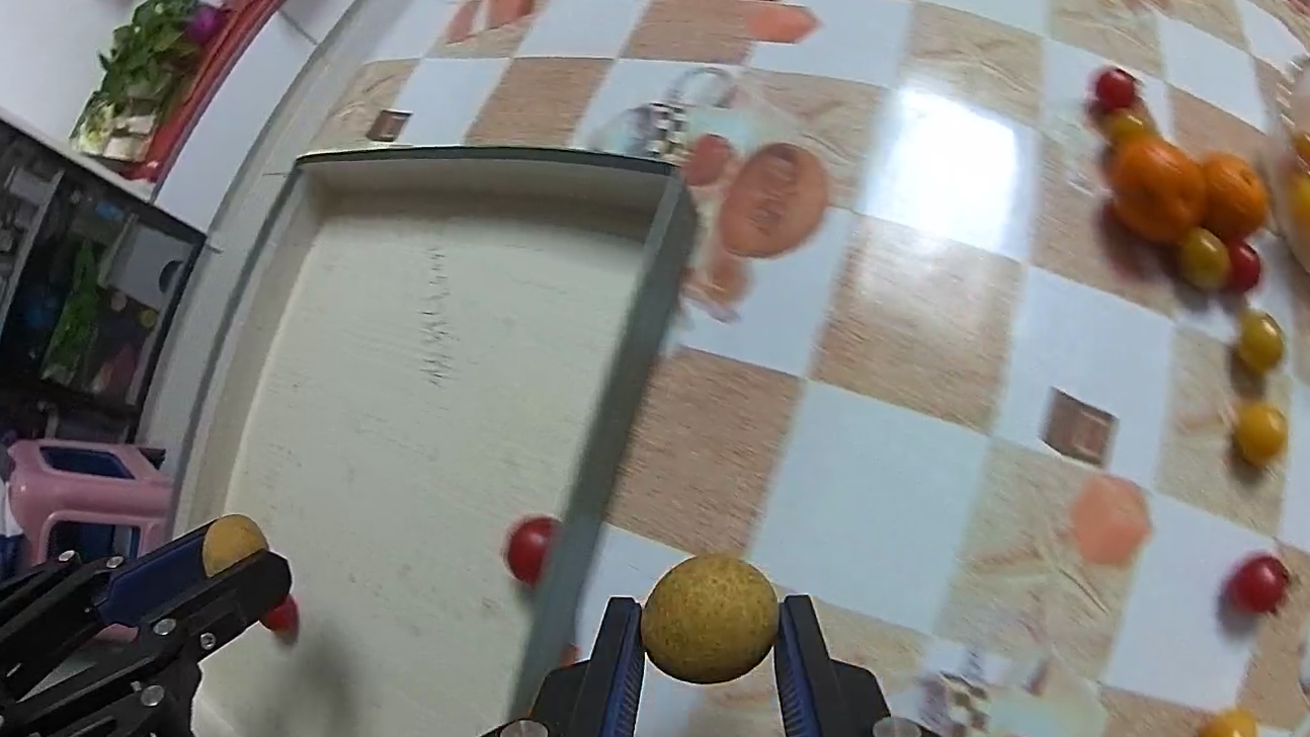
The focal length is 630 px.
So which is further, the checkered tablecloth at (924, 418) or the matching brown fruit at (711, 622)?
The checkered tablecloth is further away.
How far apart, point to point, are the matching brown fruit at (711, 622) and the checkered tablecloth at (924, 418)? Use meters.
Around 0.12 m.
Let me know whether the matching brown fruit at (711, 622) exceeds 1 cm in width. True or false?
true
